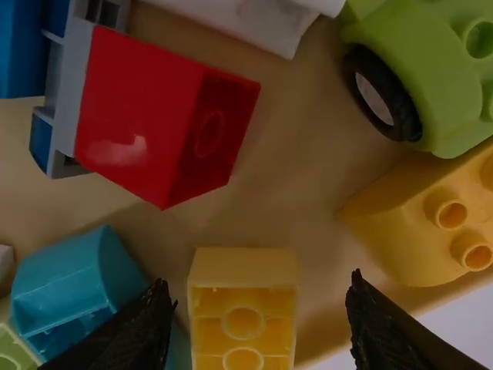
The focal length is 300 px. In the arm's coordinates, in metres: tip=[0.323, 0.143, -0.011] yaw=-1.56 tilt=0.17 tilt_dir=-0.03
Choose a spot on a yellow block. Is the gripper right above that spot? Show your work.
Yellow block: at (243, 307)
Spot straight below the gripper: (254, 297)
Gap right in the image ≈ -0.003 m
Gap up in the image ≈ 0.001 m
Image right, in the arm's axes = (cos(yaw), sin(yaw)) = (cos(-1.56), sin(-1.56)) = (0.011, -1.000)
Image up, in the arm's axes = (-sin(yaw), cos(yaw)) = (1.000, 0.011)
Move = gap right · image right + gap up · image up = -0.003 · (0.011, -1.000) + 0.001 · (1.000, 0.011) = (0.001, 0.003) m
New position = tip + move = (0.323, 0.143) + (0.001, 0.003) = (0.324, 0.146) m
Distance to move = √(0.001² + 0.003²) = 0.003 m
Lined up (within 0.02 m)? 0.003 < 0.02, so yes
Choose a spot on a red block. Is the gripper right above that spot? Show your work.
Red block: at (145, 123)
Spot straight below the gripper: (254, 297)
Gap right in the image ≈ -0.023 m
Gap up in the image ≈ 0.055 m
Image right, in the arm's axes = (cos(yaw), sin(yaw)) = (cos(-1.56), sin(-1.56)) = (0.011, -1.000)
Image up, in the arm's axes = (-sin(yaw), cos(yaw)) = (1.000, 0.011)
Move = gap right · image right + gap up · image up = -0.023 · (0.011, -1.000) + 0.055 · (1.000, 0.011) = (0.055, 0.024) m
New position = tip + move = (0.323, 0.143) + (0.055, 0.024) = (0.378, 0.167) m
Distance to move = √(0.055² + 0.024²) = 0.060 m
Lined up (within 0.02 m)? 0.060 ≥ 0.02, so no
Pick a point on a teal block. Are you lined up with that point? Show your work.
Teal block: at (78, 286)
Spot straight below the gripper: (254, 297)
Gap right in the image ≈ -0.052 m
Gap up in the image ≈ 0.009 m
Image right, in the arm's axes = (cos(yaw), sin(yaw)) = (cos(-1.56), sin(-1.56)) = (0.011, -1.000)
Image up, in the arm's axes = (-sin(yaw), cos(yaw)) = (1.000, 0.011)
Move = gap right · image right + gap up · image up = -0.052 · (0.011, -1.000) + 0.009 · (1.000, 0.011) = (0.008, 0.052) m
New position = tip + move = (0.323, 0.143) + (0.008, 0.052) = (0.331, 0.195) m
Distance to move = √(0.008² + 0.052²) = 0.053 m
Lined up (within 0.02 m)? 0.053 ≥ 0.02, so no
